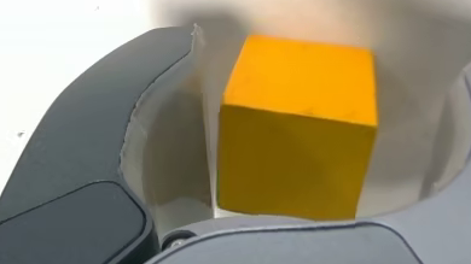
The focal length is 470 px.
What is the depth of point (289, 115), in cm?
11.9
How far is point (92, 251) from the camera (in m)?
0.07
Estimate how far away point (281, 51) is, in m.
0.14
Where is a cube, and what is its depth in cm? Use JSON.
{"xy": [300, 124], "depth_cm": 11.9}
